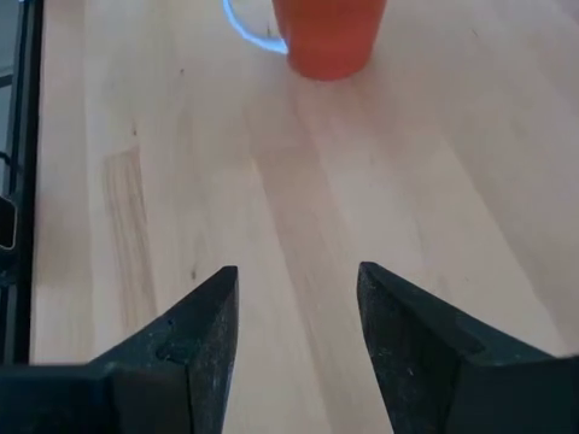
Where along the depth axis is pixel (395, 318), counting from the camera? [centimetres] Roughly is fine. Use a full sentence.
Seen from the camera, pixel (395, 318) lies at a depth of 8 cm.

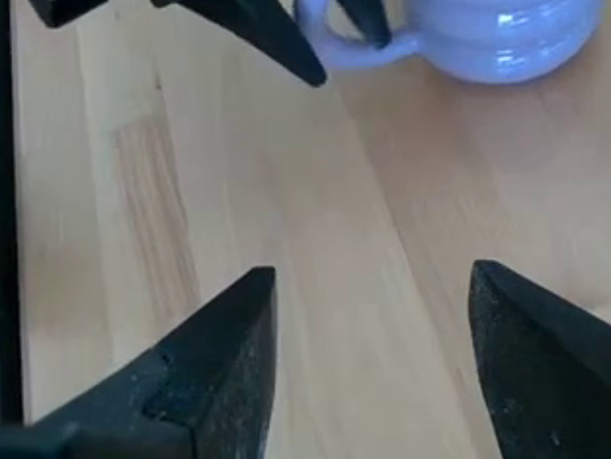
Where along the depth axis is pixel (578, 96), counting from the camera? [centimetres] Roughly is fine. Use a full sentence.
Seen from the camera, pixel (578, 96) lies at a depth of 28 cm.

